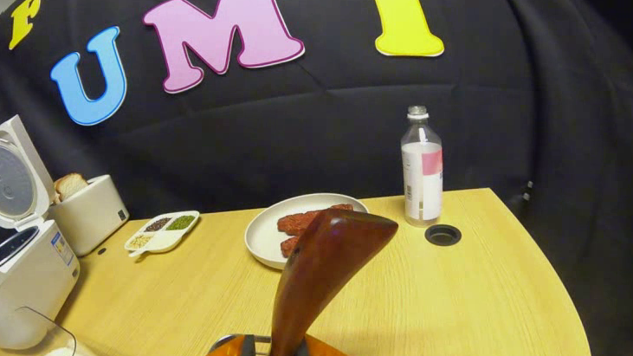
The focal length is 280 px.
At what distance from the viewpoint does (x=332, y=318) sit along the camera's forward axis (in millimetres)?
260

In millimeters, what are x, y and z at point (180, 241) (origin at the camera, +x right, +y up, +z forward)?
(-270, -140, 491)

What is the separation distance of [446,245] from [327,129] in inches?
14.90

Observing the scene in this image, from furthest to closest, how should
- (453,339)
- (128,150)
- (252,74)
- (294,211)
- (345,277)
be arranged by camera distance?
(128,150), (252,74), (294,211), (453,339), (345,277)

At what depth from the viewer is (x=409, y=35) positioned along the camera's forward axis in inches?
19.89

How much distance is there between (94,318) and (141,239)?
9.82 inches

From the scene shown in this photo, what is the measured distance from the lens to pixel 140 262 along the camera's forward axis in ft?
1.422

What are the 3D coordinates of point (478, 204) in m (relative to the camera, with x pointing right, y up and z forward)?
(0.274, -0.040, 0.407)

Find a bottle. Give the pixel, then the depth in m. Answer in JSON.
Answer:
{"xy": [422, 168], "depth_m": 0.355}

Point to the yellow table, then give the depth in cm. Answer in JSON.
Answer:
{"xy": [479, 330], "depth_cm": 19.6}

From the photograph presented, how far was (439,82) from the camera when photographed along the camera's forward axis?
0.538 metres

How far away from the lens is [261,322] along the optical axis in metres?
0.268

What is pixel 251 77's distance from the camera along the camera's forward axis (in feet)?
1.876

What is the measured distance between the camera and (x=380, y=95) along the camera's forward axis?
0.565 meters

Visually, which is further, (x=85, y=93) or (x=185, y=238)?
(x=85, y=93)

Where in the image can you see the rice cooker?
(7, 291)

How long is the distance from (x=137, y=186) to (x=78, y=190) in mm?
200

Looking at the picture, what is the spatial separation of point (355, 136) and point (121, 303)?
1.924 ft

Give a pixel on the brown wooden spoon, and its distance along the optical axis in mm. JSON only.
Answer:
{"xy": [323, 261], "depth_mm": 85}

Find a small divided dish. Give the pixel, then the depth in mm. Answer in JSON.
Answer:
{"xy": [162, 231], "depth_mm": 522}

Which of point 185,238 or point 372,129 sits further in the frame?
point 372,129

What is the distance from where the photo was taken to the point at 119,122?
0.629 m
